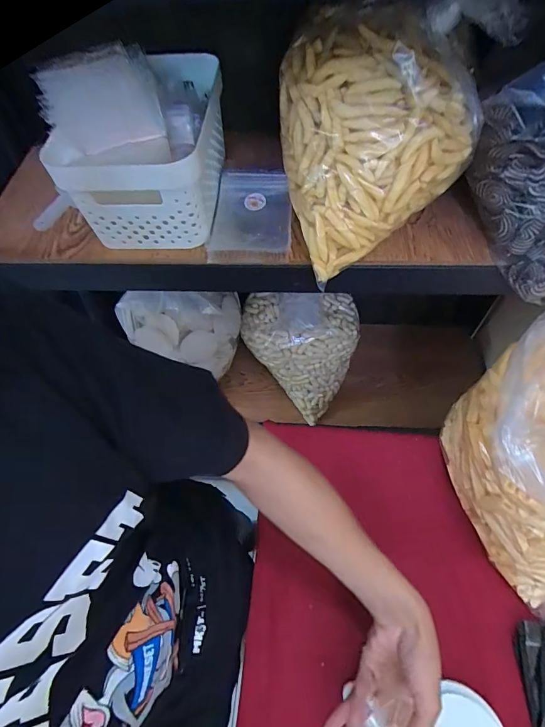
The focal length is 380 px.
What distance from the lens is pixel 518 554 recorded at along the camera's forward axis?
497 millimetres

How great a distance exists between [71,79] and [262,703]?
0.802m

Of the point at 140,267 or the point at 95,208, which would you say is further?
the point at 140,267

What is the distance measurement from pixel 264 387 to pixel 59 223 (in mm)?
575

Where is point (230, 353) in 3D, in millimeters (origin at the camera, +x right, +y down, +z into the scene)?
(-96, -24, 868)

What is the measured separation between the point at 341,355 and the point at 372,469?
0.840 ft

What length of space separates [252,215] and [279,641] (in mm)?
604

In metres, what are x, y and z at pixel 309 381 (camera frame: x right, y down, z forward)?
(0.082, 0.039, 0.844)

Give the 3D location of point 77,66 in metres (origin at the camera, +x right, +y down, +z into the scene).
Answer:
(-0.197, -0.301, 0.387)

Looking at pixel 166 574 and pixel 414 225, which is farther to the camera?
pixel 414 225

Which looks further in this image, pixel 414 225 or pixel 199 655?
pixel 414 225

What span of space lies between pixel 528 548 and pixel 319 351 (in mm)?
462

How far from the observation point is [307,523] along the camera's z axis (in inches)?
15.93

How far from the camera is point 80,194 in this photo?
43.6cm

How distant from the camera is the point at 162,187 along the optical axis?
41.7 cm

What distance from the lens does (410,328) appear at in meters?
1.017

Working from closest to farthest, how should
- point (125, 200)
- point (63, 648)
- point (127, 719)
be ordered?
point (63, 648), point (127, 719), point (125, 200)

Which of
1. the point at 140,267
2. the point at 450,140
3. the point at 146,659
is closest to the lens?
the point at 146,659

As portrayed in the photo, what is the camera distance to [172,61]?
0.570 metres

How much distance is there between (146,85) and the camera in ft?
1.412

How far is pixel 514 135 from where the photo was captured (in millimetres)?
377

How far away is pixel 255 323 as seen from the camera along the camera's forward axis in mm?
815

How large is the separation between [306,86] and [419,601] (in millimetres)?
561
